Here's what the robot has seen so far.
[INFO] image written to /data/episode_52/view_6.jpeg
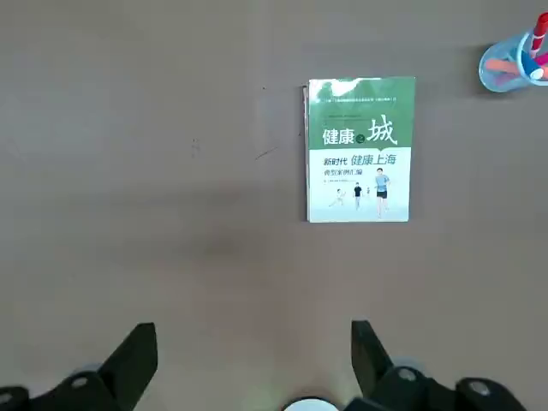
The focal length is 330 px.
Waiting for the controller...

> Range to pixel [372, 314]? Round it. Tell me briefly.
Looks like 66 centimeters.
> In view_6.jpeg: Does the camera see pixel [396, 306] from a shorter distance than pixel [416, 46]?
No.
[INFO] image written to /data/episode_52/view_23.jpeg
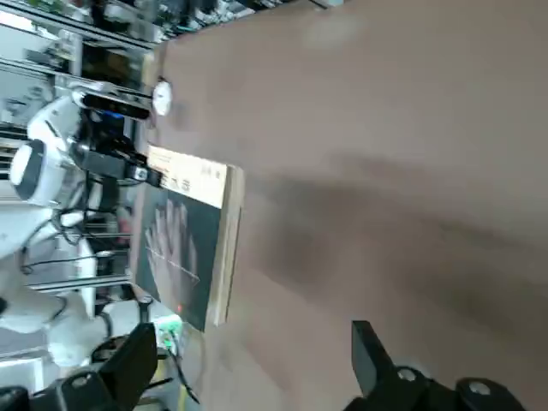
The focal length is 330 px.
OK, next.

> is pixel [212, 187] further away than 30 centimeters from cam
Yes.
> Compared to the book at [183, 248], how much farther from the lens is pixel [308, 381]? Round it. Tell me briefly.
by 25 centimeters
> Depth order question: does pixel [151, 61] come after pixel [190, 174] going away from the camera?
Yes.
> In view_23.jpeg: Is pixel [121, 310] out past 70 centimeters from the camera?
Yes.
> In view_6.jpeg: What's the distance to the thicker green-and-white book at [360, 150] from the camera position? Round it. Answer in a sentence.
It's roughly 56 centimeters from the lens.
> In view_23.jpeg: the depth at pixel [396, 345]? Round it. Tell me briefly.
Looks like 53 centimeters.
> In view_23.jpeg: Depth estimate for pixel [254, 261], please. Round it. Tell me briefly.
Looks like 85 centimeters.
